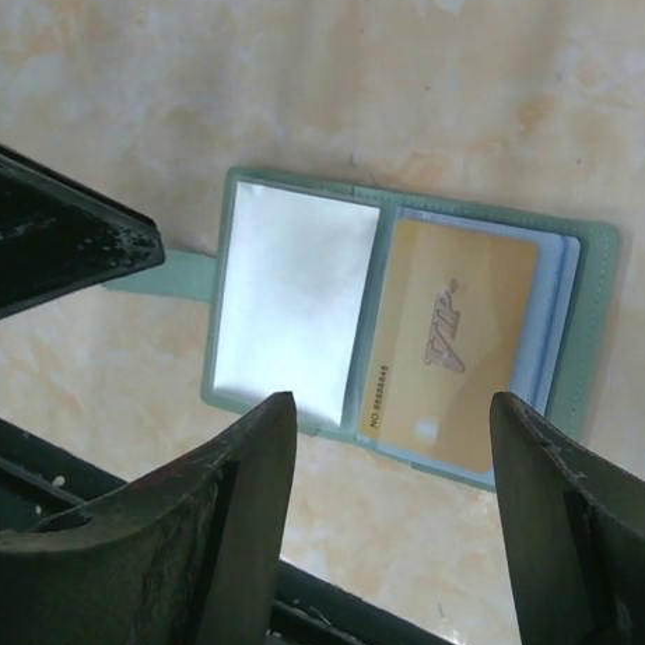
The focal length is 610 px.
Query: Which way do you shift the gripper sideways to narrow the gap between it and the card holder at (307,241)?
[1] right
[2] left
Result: [2] left
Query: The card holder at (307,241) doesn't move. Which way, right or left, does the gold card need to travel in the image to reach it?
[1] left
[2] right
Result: [1] left
